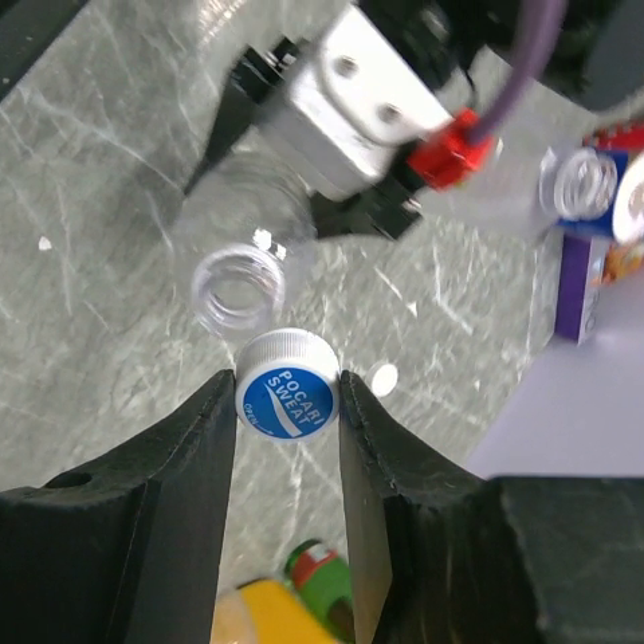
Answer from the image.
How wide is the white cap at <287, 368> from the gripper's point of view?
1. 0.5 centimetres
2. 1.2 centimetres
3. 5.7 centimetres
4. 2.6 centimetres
4
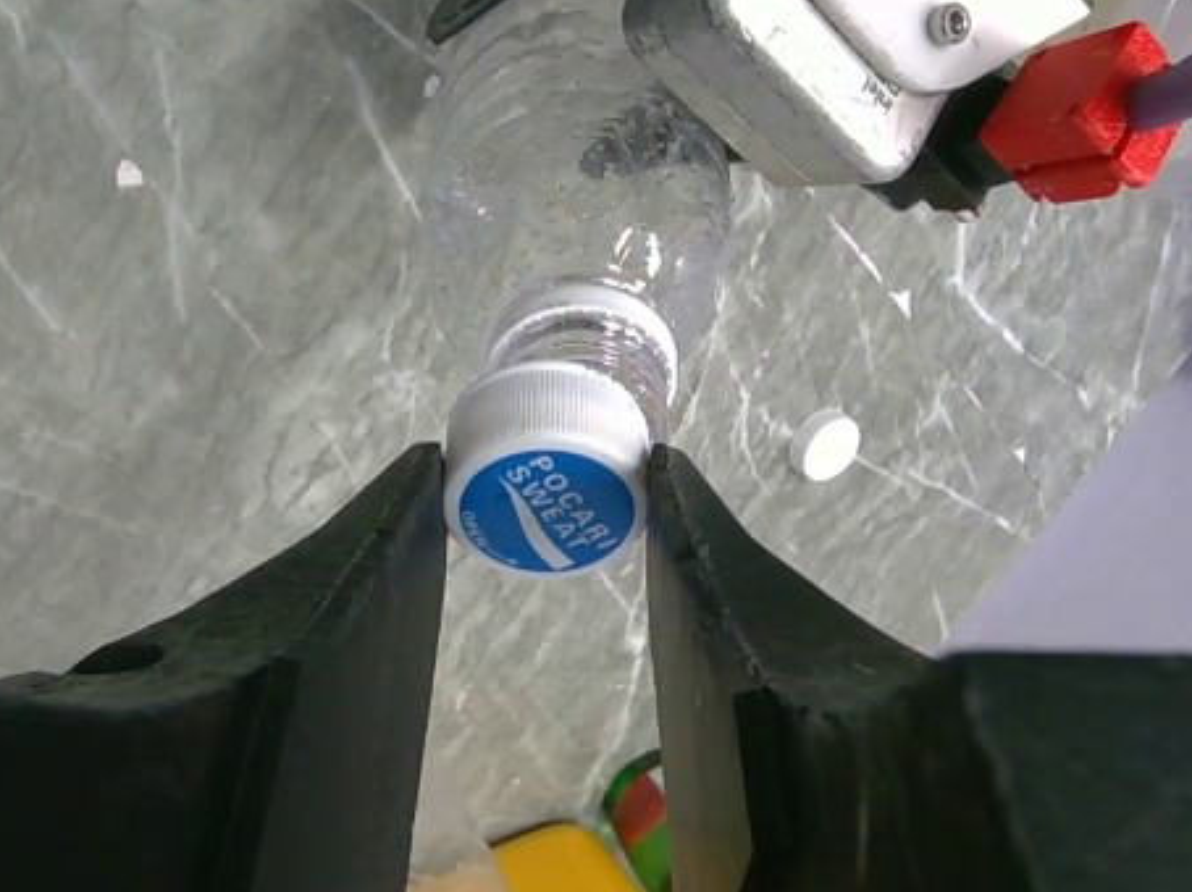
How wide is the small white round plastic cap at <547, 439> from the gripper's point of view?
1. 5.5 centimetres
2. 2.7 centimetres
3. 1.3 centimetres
2
